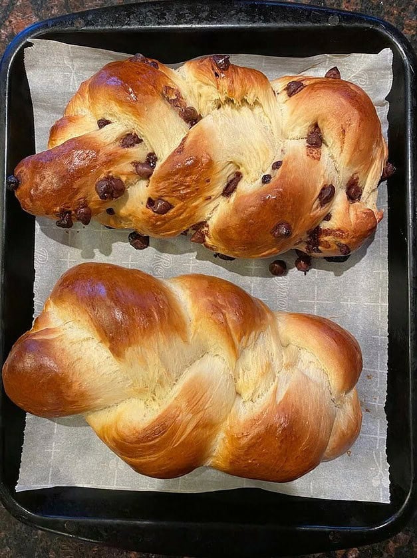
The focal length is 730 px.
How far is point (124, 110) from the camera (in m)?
0.471
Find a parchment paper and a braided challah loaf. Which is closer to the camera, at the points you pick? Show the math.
Parchment paper: at (179, 256), depth ≈ 53.6 cm
Braided challah loaf: at (213, 158), depth ≈ 46.8 cm
Depths: 46.8 < 53.6
Closer to the camera: braided challah loaf
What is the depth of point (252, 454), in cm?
46.6
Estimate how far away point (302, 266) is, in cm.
52.2
